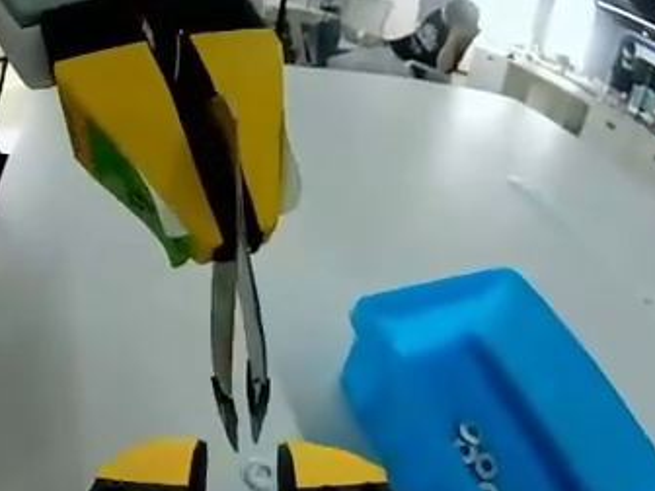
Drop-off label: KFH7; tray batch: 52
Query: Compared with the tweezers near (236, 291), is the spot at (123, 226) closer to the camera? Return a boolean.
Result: False
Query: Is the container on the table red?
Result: No, the container is blue.
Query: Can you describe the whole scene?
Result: A pair of tweezers points down over a pale tabletop, held by a yellow and black gripper. A blue container with a few small metallic rings sits to the right, and another small ring lies near the tweezer tips. In the background is a bright room with furniture and a person.
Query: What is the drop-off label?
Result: KFH7
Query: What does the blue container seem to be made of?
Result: Plastic
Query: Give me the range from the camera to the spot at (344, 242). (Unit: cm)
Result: 30.6 cm
